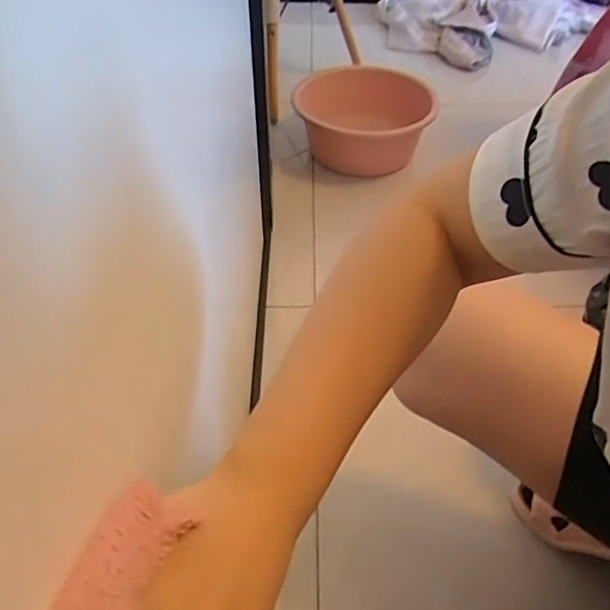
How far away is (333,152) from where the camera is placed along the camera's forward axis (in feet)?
4.630

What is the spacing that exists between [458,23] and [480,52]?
0.160 meters

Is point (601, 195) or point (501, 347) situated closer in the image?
point (601, 195)

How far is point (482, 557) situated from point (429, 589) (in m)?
0.084

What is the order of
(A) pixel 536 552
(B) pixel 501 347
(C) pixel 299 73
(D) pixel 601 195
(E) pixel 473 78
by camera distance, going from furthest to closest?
(C) pixel 299 73, (E) pixel 473 78, (A) pixel 536 552, (B) pixel 501 347, (D) pixel 601 195

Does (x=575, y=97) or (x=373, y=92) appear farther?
(x=373, y=92)

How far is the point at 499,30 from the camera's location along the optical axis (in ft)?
5.966

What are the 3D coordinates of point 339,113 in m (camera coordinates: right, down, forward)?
(0.092, -0.502, 1.511)

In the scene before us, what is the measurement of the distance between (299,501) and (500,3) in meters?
2.000

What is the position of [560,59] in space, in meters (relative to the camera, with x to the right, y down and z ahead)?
(0.803, -0.773, 1.783)

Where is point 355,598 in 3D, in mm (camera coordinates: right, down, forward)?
(68, 393, 795)

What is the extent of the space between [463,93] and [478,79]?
0.370 feet

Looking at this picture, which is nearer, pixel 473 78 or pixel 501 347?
pixel 501 347

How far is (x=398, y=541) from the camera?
0.836m

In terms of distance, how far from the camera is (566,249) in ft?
0.989

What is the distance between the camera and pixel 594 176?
0.276 meters

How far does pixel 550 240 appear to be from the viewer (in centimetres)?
30.3

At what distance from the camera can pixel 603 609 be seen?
703 mm

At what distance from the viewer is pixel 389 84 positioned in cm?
154.6

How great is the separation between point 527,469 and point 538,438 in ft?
0.101

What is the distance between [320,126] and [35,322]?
90.7 cm

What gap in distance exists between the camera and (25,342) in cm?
155.8

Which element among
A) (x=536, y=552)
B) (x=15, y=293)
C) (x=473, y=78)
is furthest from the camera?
(x=473, y=78)
